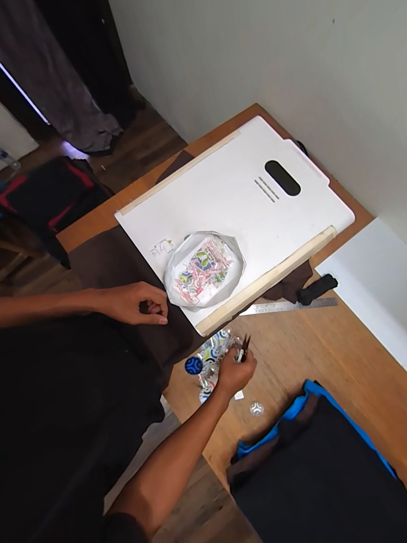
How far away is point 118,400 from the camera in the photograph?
1.298ft

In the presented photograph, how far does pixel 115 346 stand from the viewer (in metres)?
0.449

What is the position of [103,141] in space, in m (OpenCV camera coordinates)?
(-0.788, -1.025, 1.737)

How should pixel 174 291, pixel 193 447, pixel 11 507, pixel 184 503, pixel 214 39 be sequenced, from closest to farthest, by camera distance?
1. pixel 11 507
2. pixel 193 447
3. pixel 174 291
4. pixel 214 39
5. pixel 184 503

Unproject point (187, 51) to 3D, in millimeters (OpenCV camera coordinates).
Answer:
(-93, -1251, 1258)

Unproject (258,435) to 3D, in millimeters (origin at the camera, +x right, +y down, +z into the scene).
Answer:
(154, 461, 620)

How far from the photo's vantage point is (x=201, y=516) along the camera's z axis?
123.8 centimetres

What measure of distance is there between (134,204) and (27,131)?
1.743 metres

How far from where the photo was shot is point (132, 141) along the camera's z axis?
5.733 ft

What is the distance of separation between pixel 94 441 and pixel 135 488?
116mm

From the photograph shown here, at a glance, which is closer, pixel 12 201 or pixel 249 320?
pixel 249 320

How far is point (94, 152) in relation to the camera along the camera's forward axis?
1736 mm

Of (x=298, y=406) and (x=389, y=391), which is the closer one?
(x=298, y=406)

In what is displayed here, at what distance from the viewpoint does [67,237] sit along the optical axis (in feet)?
2.485

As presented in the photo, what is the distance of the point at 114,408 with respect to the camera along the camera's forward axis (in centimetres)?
38.1

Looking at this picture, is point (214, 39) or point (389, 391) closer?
point (389, 391)

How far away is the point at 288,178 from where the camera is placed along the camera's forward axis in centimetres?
59.7

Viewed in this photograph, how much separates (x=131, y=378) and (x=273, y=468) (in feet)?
1.300

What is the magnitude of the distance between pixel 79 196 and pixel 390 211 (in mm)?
1200

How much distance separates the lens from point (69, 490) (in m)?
0.243

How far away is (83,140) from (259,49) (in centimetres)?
133.4

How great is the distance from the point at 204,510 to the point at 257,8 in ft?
8.224

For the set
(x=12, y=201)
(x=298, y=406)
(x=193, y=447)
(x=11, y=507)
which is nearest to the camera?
(x=11, y=507)
